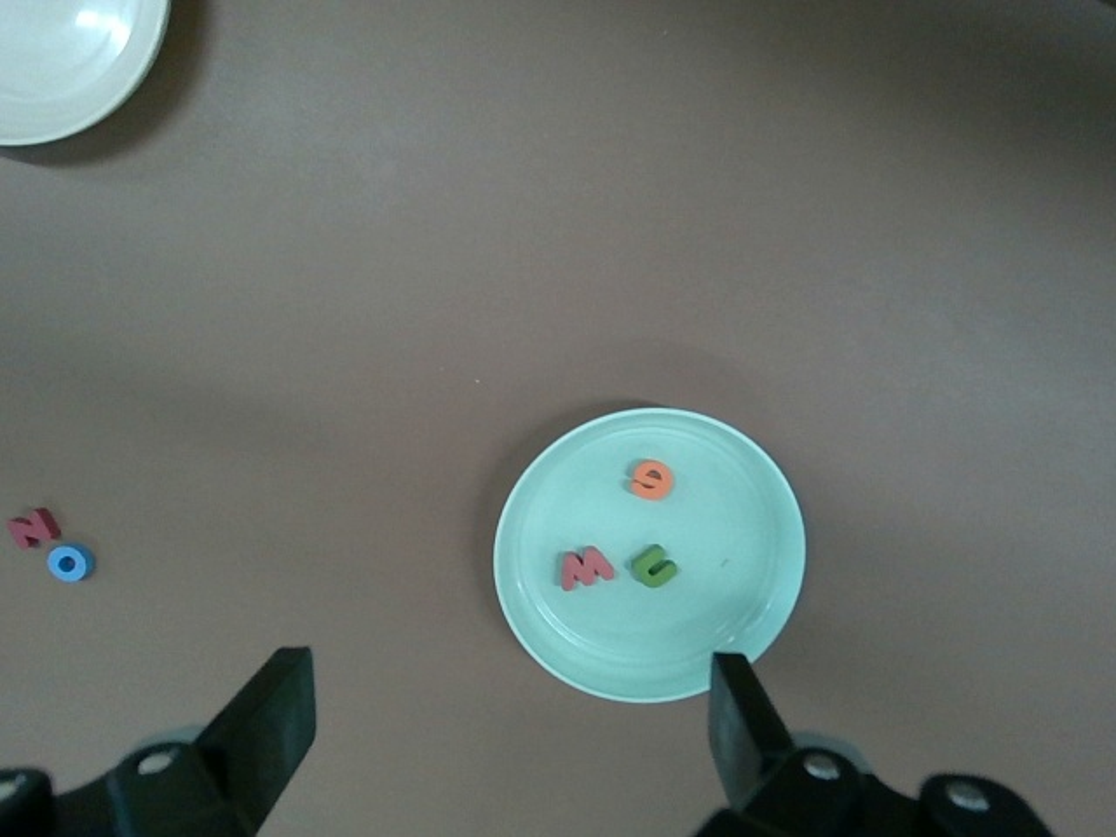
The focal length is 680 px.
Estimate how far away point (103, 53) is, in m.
0.382
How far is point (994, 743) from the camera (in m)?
0.485
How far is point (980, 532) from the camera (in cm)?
45.6
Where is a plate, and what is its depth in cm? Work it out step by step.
Location: (630, 640)
Edges: (516, 637), (781, 471)
Size in the image = sqrt((781 - 516)**2 + (637 - 471)**2) = 313 px
True size ~ 19.9 cm
Depth = focal length * true size / size in the image = 680 * 19.9 / 313 = 43.2 cm
